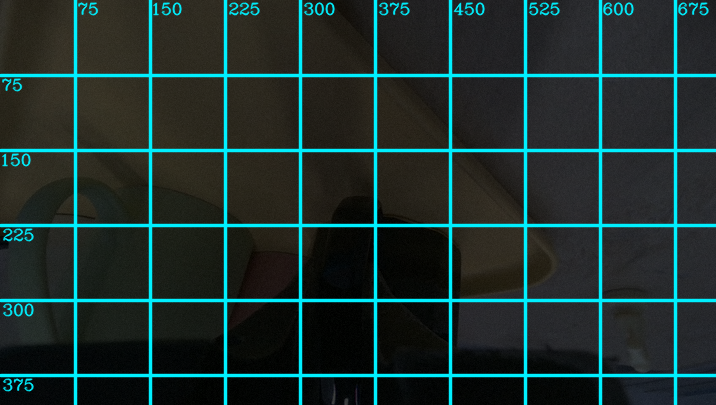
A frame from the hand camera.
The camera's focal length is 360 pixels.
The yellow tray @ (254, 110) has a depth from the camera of 125mm.
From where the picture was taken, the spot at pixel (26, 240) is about 128mm away.
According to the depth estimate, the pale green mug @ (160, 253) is 164mm from the camera.
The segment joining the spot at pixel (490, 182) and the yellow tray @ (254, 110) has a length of 89mm.
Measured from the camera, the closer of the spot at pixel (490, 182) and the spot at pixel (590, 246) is the spot at pixel (490, 182).
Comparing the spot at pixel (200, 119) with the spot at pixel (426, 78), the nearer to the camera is the spot at pixel (426, 78).
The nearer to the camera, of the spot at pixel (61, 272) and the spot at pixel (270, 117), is the spot at pixel (270, 117).
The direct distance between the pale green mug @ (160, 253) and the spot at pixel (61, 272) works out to 83mm.
